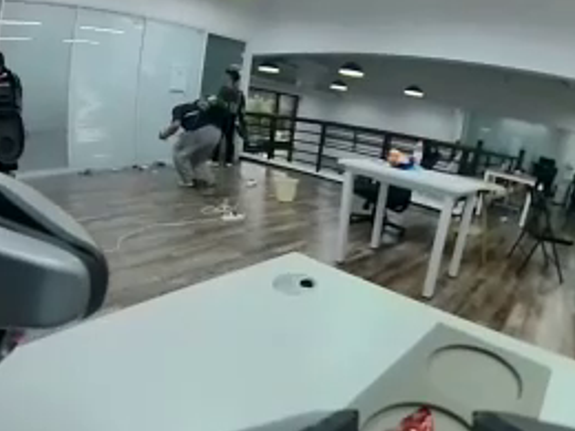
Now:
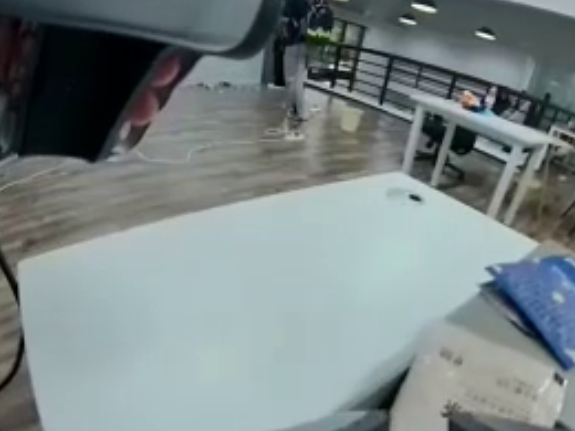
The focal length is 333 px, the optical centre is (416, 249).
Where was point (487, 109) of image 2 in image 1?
[416, 164]
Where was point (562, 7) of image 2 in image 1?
[480, 57]
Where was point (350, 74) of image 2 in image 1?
[287, 143]
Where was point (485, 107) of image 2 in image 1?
[413, 163]
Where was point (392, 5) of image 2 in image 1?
[321, 73]
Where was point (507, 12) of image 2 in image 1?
[430, 68]
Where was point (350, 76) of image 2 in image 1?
[288, 146]
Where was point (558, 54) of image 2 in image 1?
[483, 102]
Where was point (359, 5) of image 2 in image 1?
[290, 76]
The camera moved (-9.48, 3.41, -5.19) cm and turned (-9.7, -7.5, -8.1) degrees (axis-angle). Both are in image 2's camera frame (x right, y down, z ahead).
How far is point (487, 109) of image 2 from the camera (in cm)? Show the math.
Same point in image 1: (416, 164)
Lens distortion: too large to triangulate
Estimated depth ≈ 226.1 cm
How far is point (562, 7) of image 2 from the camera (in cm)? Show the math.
Same point in image 1: (480, 57)
Lens distortion: too large to triangulate
Estimated depth ≈ 347.8 cm
